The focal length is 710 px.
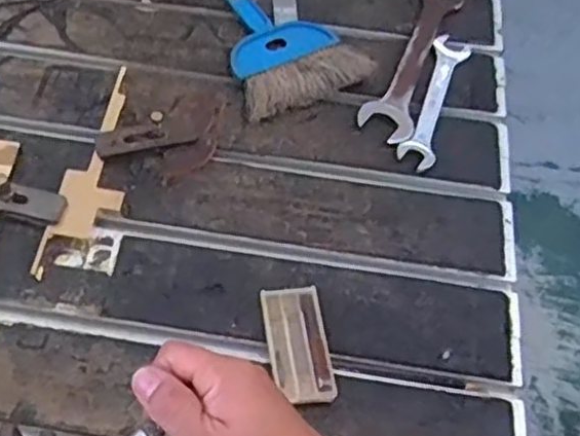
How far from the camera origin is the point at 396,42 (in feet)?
2.629

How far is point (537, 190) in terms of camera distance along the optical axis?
65.57 inches

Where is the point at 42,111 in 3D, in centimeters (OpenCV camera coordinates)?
(-24.7, -10.6, 69.3)

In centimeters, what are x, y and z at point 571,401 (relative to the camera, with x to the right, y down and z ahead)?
(53.7, 35.3, 140.7)

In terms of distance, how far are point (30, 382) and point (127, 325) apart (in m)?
0.089

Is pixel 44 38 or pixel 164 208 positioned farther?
pixel 44 38

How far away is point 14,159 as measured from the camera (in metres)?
0.655

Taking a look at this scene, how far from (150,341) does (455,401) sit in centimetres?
25.1

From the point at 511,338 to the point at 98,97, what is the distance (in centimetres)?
45.4

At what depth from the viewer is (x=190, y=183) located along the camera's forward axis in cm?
67.0

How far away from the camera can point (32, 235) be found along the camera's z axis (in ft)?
2.019

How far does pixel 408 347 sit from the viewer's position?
0.604 metres

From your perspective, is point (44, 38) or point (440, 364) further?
point (44, 38)

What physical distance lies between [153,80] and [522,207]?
3.645 feet

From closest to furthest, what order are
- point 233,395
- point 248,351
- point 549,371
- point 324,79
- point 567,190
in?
point 233,395 < point 248,351 < point 324,79 < point 549,371 < point 567,190

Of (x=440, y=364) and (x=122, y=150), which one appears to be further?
(x=122, y=150)

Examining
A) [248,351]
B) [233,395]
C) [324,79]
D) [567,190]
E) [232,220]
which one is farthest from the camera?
[567,190]

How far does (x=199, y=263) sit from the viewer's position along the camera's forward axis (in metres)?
0.620

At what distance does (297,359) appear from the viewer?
1.891 ft

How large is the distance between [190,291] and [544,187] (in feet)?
4.147

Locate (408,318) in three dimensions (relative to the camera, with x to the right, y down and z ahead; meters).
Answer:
(0.100, 0.086, 0.615)

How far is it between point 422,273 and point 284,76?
0.800 ft

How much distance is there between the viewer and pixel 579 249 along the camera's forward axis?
1.591 meters
